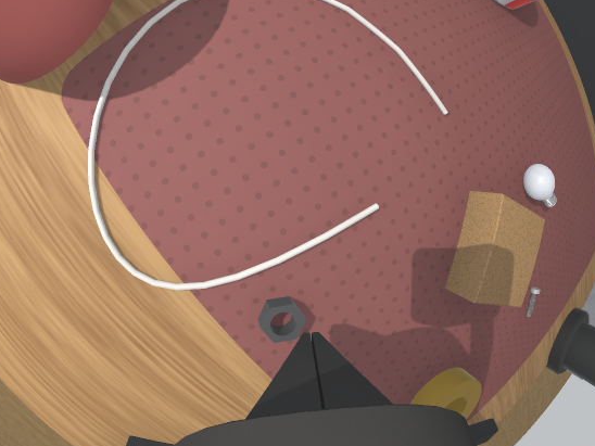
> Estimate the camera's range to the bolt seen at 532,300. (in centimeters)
~19.1 centimeters.
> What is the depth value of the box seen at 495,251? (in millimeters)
~135 millimeters.
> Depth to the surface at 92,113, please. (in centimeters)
~10.4 centimeters.
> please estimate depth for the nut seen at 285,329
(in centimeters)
~13.6 centimeters.
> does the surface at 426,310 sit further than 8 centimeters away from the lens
Yes.
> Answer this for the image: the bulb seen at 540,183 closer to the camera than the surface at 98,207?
No.
